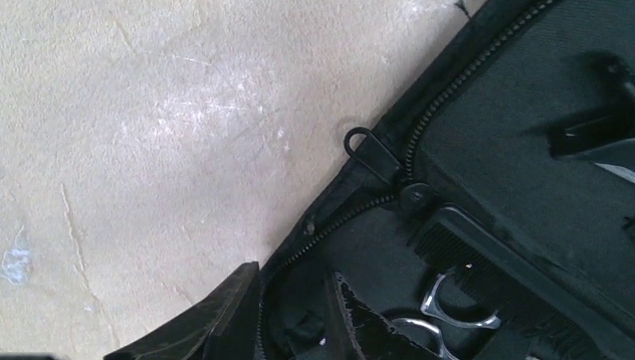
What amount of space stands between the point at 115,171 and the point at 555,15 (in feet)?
0.480

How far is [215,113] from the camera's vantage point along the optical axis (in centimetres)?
14.6

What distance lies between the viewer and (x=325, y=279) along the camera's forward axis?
4.89 inches

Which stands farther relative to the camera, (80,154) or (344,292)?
(80,154)

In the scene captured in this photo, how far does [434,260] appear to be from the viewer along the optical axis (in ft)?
0.468

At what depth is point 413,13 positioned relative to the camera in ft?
0.432

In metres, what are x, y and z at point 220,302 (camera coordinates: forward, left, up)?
(0.102, 0.023, -0.029)

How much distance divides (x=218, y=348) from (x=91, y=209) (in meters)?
0.109

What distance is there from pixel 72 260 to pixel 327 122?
4.57 inches

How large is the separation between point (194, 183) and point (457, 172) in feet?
0.295

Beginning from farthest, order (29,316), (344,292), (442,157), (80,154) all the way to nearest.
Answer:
1. (29,316)
2. (80,154)
3. (442,157)
4. (344,292)

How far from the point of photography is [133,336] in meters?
0.178

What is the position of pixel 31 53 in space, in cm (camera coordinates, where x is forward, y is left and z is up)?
(14.5, 9.6, 4.2)

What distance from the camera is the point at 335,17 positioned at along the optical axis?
13.4 centimetres

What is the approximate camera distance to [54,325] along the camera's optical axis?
0.180 m

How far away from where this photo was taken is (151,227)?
0.161 meters

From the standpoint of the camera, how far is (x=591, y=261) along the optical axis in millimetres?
139

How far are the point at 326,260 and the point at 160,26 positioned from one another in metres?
0.094

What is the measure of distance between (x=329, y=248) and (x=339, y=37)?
0.069 meters

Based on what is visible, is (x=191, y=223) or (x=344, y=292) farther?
(x=191, y=223)

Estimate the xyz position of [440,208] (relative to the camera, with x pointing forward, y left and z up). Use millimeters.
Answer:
(133, -38, -9)

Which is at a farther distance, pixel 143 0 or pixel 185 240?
pixel 185 240

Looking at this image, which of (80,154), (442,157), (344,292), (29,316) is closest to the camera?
(344,292)
